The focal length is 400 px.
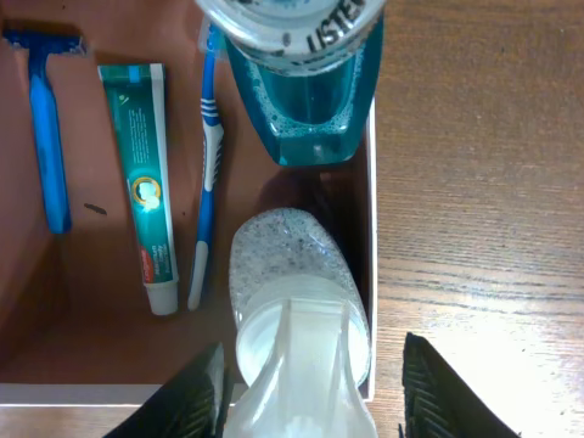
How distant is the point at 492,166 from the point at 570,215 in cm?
5.7

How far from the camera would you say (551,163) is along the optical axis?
0.223m

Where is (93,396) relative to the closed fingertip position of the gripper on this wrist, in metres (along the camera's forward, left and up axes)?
(0.087, 0.093, -0.047)

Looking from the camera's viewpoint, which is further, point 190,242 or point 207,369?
point 190,242

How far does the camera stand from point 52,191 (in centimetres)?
23.6

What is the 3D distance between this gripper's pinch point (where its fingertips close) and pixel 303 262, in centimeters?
3.9

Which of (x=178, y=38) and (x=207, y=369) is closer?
(x=207, y=369)

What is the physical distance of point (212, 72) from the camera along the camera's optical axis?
0.215 metres

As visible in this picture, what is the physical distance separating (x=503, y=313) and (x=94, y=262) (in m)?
0.265

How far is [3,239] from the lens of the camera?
211 mm

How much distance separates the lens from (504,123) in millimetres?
219

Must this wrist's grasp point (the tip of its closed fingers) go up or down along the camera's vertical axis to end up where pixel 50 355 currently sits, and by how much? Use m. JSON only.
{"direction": "down", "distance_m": 0.039}

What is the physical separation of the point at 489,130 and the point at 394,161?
0.055 metres

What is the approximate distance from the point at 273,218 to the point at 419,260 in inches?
5.43

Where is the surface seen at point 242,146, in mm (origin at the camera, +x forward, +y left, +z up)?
(230, 28, 42)

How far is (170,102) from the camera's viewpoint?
0.225 m

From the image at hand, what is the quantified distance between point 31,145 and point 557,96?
0.302 m

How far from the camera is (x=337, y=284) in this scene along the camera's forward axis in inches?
4.98

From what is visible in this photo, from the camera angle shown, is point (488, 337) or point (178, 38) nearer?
point (178, 38)

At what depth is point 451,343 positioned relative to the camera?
0.258 m

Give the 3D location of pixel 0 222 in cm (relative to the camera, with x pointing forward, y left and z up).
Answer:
(21.0, 15.5, -0.2)

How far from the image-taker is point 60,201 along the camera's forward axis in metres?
0.240

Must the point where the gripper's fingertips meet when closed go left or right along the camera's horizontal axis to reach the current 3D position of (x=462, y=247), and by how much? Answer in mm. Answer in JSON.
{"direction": "right", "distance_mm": 104}

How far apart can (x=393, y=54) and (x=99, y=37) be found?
0.163m

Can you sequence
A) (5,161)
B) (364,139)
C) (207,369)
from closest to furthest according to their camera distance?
(207,369), (364,139), (5,161)

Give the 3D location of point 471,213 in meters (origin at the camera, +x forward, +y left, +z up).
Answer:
(0.234, -0.108, 0.003)

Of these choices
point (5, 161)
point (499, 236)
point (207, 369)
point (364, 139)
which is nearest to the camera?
point (207, 369)
